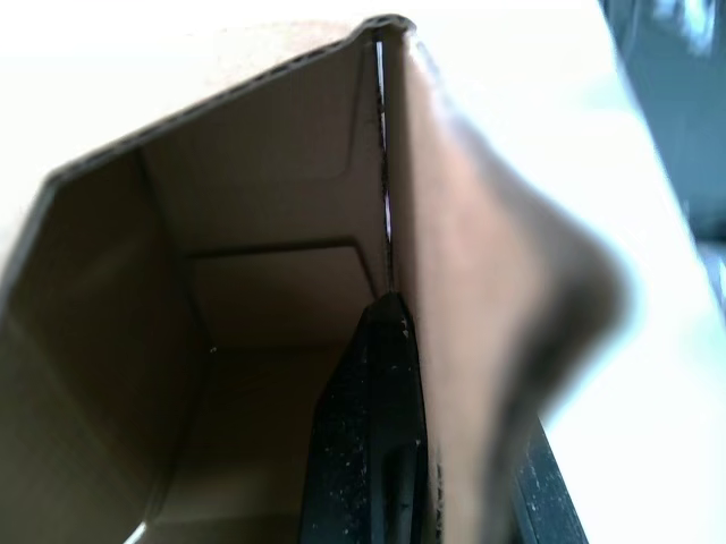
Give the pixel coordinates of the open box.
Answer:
[251,285]

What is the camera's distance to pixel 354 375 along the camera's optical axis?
0.219 feet

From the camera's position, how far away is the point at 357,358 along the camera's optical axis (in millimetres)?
70

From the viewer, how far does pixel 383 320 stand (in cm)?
7.4

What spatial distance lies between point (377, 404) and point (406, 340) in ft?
0.037

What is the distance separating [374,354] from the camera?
2.75 inches

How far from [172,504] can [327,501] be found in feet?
0.236

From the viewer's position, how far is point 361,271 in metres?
0.117

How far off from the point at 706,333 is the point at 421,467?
29.4 cm

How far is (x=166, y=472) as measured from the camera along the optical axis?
0.346 ft

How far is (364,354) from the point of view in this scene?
0.071 metres

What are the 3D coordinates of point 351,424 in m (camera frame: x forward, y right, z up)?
(0.059, -0.002, -0.020)

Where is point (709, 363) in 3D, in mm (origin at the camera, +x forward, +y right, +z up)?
(262, 205, -55)

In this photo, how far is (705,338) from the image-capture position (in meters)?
0.270
